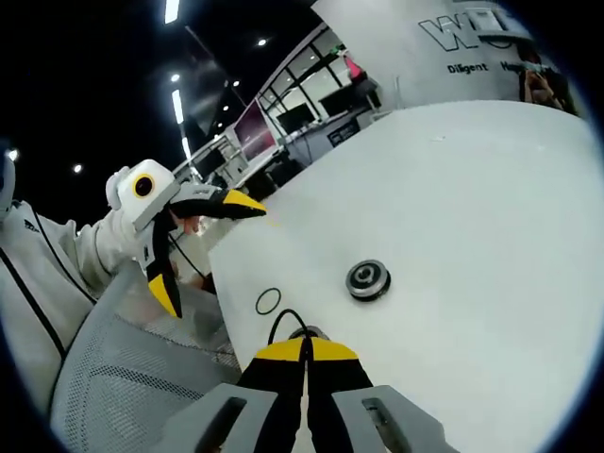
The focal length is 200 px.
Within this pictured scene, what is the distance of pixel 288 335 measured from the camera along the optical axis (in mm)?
196

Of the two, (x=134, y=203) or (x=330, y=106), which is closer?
(x=134, y=203)

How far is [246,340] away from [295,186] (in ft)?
1.572

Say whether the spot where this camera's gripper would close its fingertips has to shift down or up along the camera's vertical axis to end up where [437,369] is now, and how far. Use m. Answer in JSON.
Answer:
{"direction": "down", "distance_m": 0.030}

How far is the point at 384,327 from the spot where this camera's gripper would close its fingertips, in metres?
0.069

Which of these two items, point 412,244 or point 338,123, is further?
point 338,123

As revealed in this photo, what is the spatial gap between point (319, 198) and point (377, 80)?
2256mm

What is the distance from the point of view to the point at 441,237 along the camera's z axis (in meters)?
0.179

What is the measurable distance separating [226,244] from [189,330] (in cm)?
29.4

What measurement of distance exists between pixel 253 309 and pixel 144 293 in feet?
0.673

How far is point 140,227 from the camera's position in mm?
181

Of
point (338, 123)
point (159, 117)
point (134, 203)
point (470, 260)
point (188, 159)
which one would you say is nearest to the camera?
point (470, 260)

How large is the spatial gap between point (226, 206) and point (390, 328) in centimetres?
19.8

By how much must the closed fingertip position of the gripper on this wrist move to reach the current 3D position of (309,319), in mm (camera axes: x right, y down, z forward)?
(1, 22, 74)

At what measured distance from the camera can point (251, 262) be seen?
0.372 metres

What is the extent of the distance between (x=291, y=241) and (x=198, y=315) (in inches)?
8.85

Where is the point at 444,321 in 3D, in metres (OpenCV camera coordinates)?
(0.110, 0.064, 0.120)

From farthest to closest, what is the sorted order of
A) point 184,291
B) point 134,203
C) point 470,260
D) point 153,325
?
point 184,291 → point 153,325 → point 134,203 → point 470,260

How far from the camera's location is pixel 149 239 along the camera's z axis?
18.3 cm

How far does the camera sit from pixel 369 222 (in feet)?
0.884

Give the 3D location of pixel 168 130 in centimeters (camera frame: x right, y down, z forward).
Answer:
(-276.7, -222.1, 290.6)

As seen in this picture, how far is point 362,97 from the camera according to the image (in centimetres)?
193.1

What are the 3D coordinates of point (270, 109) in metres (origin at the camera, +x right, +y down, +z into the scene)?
(-0.892, -3.395, 4.366)

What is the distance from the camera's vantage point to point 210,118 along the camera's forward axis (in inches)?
27.60

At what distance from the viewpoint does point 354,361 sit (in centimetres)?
7.2

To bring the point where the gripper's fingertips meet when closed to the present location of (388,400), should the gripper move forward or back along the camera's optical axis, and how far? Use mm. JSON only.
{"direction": "back", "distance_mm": 81}
